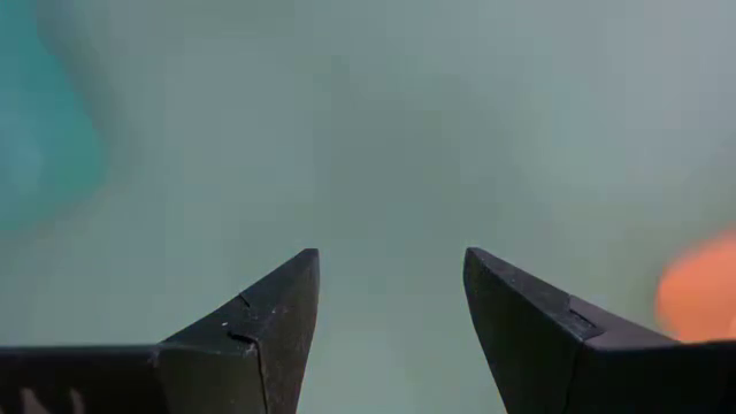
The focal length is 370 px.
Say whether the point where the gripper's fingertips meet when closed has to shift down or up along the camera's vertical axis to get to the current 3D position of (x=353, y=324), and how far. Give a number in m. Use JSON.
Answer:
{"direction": "down", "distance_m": 0.039}

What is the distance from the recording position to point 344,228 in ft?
0.59

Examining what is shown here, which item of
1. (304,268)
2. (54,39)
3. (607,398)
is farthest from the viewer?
(54,39)

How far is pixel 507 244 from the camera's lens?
0.598ft

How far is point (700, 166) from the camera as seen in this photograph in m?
0.18

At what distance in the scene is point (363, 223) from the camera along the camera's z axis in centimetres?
18.0

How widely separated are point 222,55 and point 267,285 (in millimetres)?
137

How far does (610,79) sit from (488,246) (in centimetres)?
9.8

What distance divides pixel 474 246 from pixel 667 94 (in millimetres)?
117

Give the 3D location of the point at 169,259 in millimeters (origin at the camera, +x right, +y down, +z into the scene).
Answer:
(-96, 25, 181)

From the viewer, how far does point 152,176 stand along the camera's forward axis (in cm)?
17.8

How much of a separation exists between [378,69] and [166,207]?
0.397ft

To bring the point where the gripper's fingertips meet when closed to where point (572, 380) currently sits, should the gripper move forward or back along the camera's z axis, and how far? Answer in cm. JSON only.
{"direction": "back", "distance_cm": 4.6}

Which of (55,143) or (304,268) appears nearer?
(304,268)

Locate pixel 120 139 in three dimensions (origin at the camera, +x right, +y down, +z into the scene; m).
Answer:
(-0.117, -0.033, 0.176)

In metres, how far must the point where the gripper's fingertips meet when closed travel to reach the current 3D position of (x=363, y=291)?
0.08

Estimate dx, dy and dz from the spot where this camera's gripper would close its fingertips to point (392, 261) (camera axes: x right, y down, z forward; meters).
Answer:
(0.002, 0.007, 0.073)

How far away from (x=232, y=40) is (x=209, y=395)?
0.558 ft

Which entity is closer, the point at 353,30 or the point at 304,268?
the point at 304,268

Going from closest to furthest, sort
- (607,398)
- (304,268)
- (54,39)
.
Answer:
(607,398), (304,268), (54,39)

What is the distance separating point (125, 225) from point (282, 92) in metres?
0.10

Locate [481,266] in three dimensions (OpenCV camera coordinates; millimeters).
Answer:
(29, 15, 96)

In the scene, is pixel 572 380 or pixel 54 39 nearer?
pixel 572 380

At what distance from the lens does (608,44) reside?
0.17 m

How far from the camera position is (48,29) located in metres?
0.17

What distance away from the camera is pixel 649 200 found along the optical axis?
181mm

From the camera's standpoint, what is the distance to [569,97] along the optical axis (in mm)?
177
